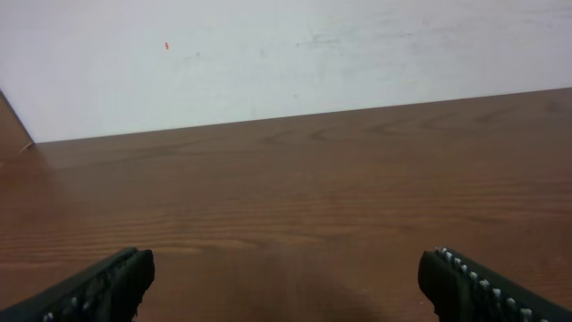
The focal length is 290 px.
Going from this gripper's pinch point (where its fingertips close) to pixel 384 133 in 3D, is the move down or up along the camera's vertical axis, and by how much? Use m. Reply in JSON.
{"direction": "up", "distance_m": 0.082}

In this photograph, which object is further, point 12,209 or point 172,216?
point 12,209

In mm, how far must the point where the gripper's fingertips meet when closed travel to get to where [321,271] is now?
207

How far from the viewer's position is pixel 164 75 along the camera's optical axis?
564 millimetres

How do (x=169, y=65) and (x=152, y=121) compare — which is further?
(x=152, y=121)

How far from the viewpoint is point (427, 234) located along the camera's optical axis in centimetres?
31.1

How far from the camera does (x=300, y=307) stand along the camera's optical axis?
256 mm

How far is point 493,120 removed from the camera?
0.52 meters

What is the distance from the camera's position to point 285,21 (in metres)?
0.53

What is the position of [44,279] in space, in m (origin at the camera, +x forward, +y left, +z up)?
(0.310, 0.263, -0.127)

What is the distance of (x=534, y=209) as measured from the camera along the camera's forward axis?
32.7cm

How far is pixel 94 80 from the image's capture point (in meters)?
0.56

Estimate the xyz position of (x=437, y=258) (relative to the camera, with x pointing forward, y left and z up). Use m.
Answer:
(0.089, -0.046, -0.030)

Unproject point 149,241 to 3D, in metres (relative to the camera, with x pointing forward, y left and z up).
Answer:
(0.342, 0.164, -0.095)

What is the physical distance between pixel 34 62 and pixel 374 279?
0.69m

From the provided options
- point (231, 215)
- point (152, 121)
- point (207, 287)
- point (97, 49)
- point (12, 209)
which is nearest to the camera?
point (207, 287)

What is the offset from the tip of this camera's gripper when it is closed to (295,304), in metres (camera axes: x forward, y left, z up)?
(0.164, -0.007, -0.095)

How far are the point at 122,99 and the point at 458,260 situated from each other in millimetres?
651

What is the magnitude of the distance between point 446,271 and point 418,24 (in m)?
0.57

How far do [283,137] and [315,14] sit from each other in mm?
227

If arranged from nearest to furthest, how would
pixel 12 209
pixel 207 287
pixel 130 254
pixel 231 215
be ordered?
pixel 130 254 → pixel 207 287 → pixel 231 215 → pixel 12 209

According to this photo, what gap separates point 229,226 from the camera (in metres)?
0.35

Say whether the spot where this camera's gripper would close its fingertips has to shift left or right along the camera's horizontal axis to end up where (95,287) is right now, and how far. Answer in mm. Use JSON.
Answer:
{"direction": "left", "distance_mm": 45}

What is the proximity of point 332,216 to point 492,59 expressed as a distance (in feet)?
1.64

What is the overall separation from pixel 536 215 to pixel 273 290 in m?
0.30

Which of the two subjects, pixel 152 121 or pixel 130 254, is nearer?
pixel 130 254

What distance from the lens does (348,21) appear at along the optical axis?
0.53 meters
